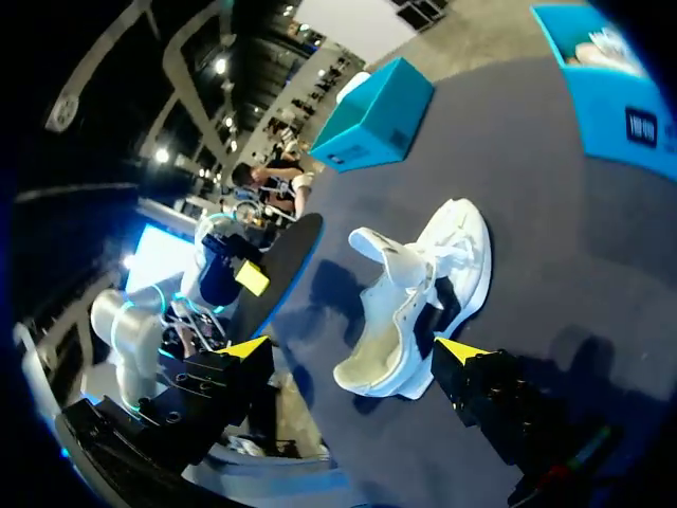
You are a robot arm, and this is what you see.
3D dist the shoe at (423, 285) to the insole at (269, 276):
16.9 centimeters
camera distance the spot at pixel (235, 103) minus the shoe at (423, 285):
520.2 centimeters
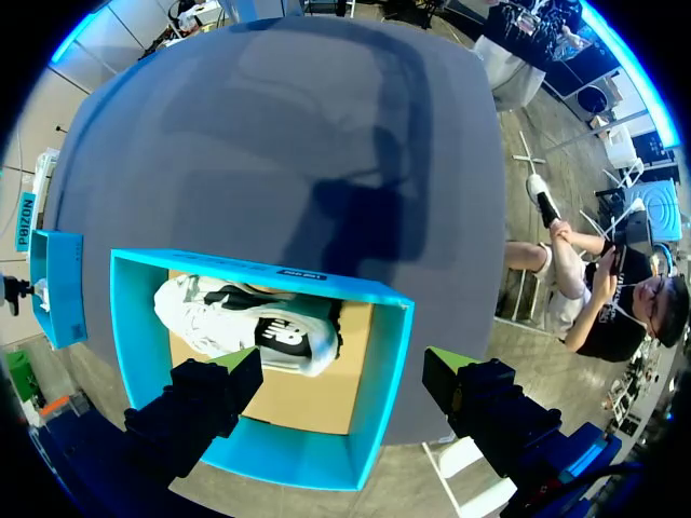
3D dist the shoe at (242, 324) to the box at (378, 367):
16.9 centimeters
